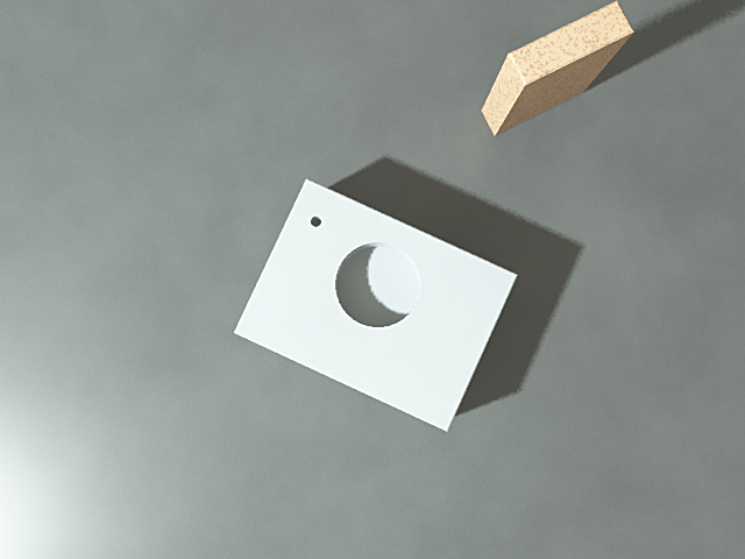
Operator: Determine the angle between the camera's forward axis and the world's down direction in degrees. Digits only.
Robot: 4
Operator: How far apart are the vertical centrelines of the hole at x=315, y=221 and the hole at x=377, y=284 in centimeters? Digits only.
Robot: 3.5
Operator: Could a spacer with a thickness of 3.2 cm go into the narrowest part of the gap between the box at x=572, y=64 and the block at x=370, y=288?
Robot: yes
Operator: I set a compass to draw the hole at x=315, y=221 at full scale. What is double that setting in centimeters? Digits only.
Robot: 0.4
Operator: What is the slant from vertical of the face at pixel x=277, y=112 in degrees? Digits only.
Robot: 90
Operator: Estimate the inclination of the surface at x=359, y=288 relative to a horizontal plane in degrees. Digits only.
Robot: 0
